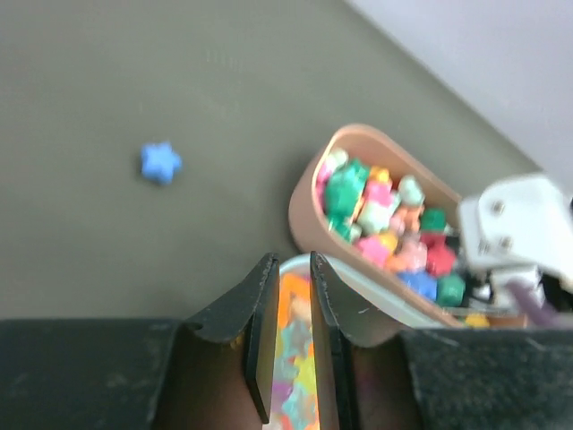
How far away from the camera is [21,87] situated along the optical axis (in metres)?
0.196

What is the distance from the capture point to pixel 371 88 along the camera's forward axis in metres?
0.348

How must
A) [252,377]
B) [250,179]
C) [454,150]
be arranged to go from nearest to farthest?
1. [252,377]
2. [250,179]
3. [454,150]

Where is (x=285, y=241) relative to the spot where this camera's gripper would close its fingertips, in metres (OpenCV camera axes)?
(-0.005, -0.002, 0.086)

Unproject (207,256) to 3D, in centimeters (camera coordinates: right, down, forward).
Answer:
(-4.9, 2.4, 20.6)

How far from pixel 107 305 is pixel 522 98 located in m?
0.526

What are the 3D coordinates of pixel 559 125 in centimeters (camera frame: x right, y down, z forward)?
(35.9, -12.0, 46.3)

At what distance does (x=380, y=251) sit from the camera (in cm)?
24.1

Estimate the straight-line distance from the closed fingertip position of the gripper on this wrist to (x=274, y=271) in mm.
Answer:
31

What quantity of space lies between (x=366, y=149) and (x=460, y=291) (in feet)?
0.405

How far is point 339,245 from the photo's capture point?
20.3 cm

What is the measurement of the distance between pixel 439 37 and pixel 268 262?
44.0cm

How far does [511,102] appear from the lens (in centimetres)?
46.4

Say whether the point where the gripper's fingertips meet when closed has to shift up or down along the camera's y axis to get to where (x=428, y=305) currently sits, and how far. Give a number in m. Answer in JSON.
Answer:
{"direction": "down", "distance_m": 0.036}

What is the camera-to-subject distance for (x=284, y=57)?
30.7 centimetres

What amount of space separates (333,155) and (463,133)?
0.229 m

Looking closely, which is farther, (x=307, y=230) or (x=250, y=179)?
(x=250, y=179)

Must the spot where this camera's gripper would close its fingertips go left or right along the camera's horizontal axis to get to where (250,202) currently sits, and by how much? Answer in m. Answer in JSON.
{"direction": "left", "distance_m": 0.028}

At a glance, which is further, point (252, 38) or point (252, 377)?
point (252, 38)

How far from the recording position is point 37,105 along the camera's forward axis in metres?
0.196

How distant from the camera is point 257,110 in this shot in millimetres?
268

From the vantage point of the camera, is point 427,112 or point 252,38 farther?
point 427,112

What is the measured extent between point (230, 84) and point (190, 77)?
0.030 metres

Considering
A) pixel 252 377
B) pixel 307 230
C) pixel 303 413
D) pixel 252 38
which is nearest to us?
pixel 252 377

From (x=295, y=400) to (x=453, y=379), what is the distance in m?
0.174

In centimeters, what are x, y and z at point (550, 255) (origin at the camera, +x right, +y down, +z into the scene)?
(12.1, 1.9, 16.2)

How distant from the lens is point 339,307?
0.086 m
